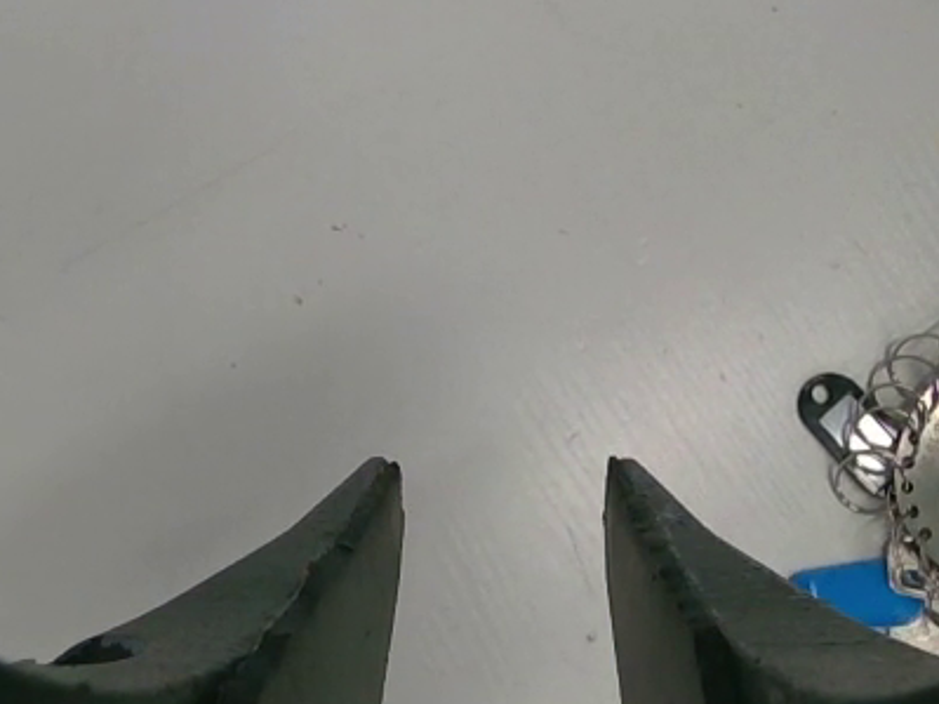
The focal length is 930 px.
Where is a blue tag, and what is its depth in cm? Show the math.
Pixel: (853, 587)
Endpoints: (828, 566), (916, 616)
Apparent size = √((916 - 828)² + (616 - 566)²) = 101 px
Real size ≈ 3.3 cm
Distance = focal length × real size / apparent size = 930 × 3.3 / 101 = 30.4 cm
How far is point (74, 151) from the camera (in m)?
0.304
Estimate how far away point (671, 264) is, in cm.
31.1
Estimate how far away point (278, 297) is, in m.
0.302
